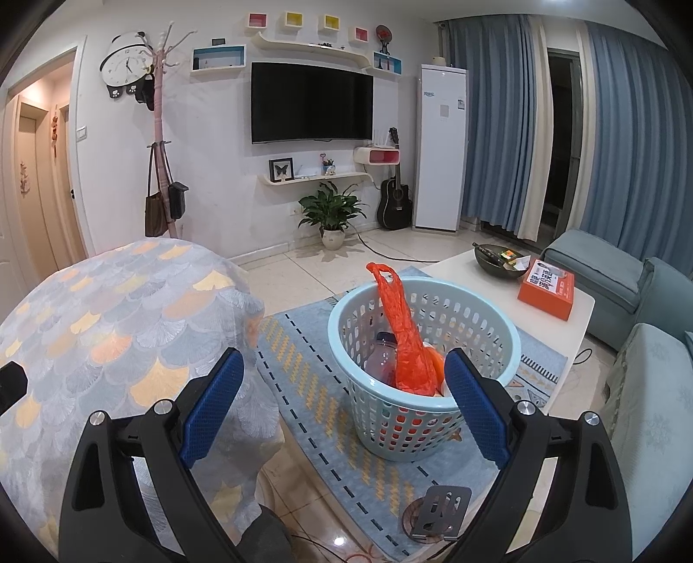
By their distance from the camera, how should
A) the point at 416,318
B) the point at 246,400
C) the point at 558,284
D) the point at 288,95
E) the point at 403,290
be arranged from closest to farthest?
the point at 246,400
the point at 403,290
the point at 416,318
the point at 558,284
the point at 288,95

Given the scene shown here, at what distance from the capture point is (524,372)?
544 millimetres

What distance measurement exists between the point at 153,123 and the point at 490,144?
281.8 centimetres

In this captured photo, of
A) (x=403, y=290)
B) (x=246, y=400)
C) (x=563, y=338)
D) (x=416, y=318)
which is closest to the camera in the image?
(x=246, y=400)

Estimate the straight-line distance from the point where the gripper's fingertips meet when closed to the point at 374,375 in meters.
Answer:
0.324

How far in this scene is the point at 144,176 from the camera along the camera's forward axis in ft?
4.042

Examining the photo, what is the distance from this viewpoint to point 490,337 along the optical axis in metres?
0.369

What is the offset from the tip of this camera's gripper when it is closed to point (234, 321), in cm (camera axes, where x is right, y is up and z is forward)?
(-10.9, -0.1, 10.9)

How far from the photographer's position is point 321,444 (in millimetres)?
429

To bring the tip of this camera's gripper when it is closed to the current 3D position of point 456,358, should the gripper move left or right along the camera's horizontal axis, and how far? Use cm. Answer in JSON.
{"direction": "right", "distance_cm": 4.4}

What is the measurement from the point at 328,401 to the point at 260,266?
1.562 meters

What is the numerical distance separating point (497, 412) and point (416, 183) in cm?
281.3

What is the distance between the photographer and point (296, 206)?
2.034 meters

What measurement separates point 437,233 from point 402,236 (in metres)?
0.427

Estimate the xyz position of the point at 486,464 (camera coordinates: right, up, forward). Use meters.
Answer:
(0.259, -0.341, 0.360)

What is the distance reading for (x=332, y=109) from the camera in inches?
69.67

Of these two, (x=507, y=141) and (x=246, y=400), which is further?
(x=507, y=141)

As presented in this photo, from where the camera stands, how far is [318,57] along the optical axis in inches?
59.89

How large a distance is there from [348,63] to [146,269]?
229.5cm

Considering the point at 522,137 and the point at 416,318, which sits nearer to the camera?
the point at 416,318

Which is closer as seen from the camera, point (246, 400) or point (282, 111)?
point (246, 400)

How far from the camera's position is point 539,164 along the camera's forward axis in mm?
1756

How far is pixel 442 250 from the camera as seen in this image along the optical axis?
2199mm

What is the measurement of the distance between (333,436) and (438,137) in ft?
8.205

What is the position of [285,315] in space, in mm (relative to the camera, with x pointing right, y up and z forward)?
(-185, -98, 773)

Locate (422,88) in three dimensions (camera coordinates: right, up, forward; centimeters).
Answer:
(68.6, 178.2, 190.9)

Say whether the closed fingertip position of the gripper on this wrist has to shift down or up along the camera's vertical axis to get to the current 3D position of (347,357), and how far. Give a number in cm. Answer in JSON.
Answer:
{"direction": "down", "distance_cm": 4.8}
